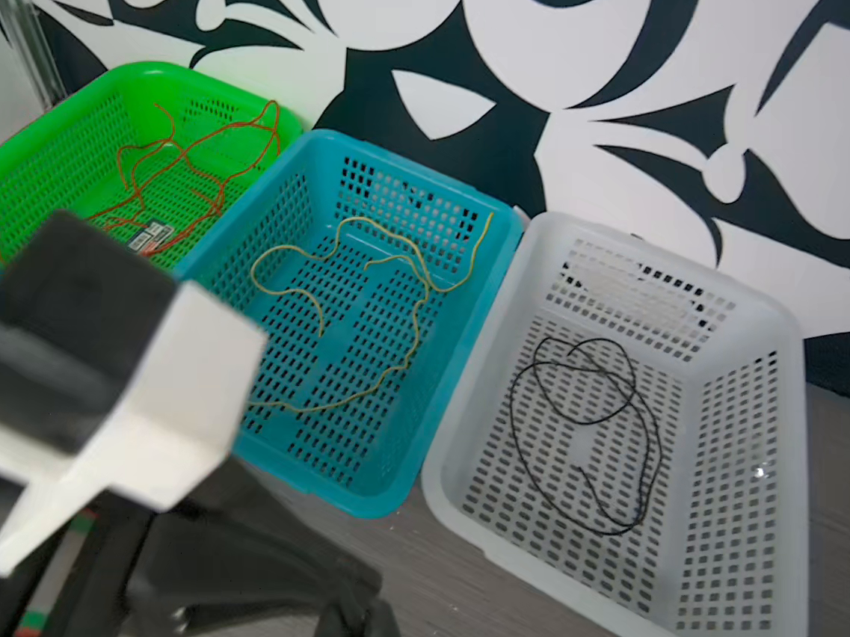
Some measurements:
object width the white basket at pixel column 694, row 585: 0.28 metres
